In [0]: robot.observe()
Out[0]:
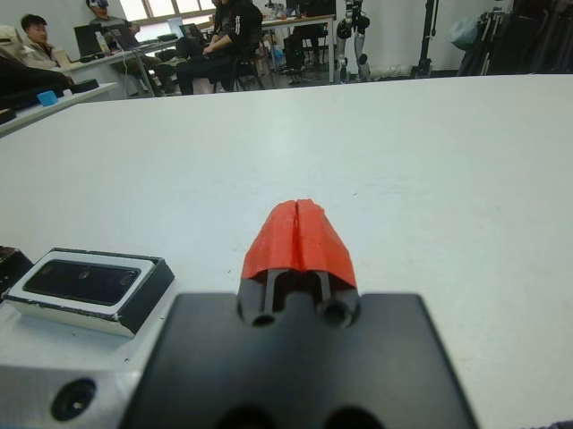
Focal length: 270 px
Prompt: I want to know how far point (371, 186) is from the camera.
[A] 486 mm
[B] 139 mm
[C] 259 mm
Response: [C]

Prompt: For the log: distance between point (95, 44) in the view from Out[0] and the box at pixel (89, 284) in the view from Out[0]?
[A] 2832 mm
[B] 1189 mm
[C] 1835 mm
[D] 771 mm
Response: [A]

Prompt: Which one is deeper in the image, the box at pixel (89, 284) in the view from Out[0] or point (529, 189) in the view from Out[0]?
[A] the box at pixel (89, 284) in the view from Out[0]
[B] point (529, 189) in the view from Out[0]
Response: [B]

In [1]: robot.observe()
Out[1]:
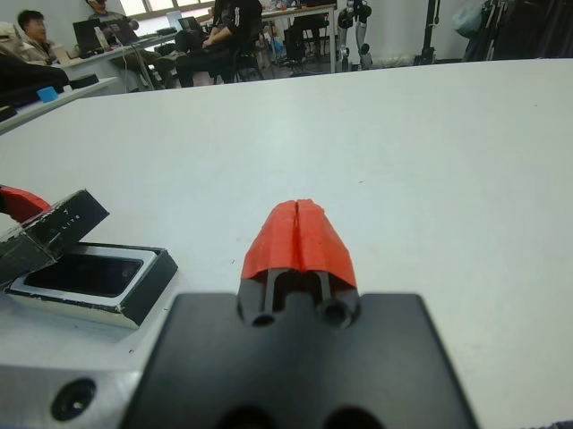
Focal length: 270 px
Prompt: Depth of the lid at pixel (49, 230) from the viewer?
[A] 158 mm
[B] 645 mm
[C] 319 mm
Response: [A]

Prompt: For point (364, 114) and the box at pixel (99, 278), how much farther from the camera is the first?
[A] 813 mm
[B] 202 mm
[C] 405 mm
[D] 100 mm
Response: [B]

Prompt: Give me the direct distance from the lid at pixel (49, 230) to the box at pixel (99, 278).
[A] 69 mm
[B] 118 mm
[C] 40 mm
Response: [C]

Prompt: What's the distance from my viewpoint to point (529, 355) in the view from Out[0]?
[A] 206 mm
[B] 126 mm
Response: [B]

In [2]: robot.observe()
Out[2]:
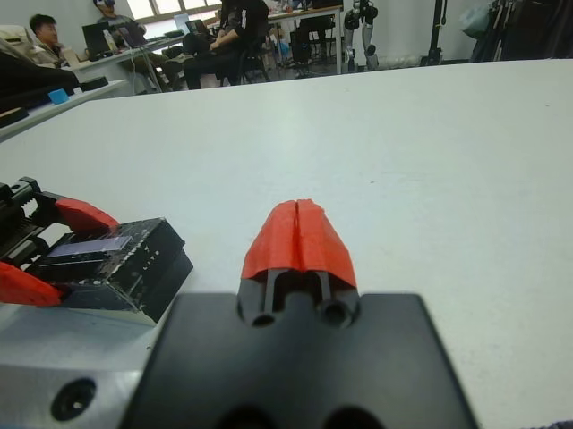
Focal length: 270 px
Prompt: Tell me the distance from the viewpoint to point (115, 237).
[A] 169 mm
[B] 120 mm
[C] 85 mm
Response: [A]

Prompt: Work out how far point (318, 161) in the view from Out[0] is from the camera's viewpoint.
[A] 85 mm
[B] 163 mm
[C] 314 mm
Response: [C]

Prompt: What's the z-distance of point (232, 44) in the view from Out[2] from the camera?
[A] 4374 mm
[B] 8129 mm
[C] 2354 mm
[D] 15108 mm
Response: [C]

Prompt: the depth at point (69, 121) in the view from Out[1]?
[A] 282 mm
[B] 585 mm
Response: [B]

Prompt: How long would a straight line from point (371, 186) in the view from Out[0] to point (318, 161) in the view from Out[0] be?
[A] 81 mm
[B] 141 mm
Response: [A]

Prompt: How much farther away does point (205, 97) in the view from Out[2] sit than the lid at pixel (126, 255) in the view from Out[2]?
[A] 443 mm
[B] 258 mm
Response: [A]

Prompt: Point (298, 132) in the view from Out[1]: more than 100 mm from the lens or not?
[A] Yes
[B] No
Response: [A]

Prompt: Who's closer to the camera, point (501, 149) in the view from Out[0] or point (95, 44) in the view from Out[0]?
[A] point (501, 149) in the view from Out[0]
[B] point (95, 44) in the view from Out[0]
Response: [A]

